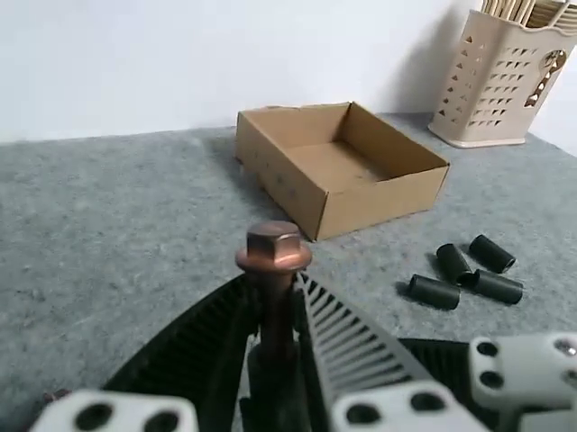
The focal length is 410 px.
### Not the pixel distance, the real one: how far is the bolt at (272, 256) from the point at (452, 105)? (Unit: mm)
518 mm.

### Tell me the distance from the viewpoint to the bolt at (272, 256). (Unit: mm)
114 mm.

### If I'm looking through this camera, how far away is the point at (400, 46)? (Unit: mm)
554 mm.

### Range to the point at (452, 105)? (Unit: mm)
553 mm.

### I need to know which is nearer the camera, the point at (136, 412) or the point at (143, 220).
The point at (136, 412).

### For this image, determine the depth of the point at (15, 322). (Unit: mm)
224 mm.

### Which is farther from the spot the photo was taken from, the point at (42, 319) or the point at (443, 214)?
The point at (443, 214).

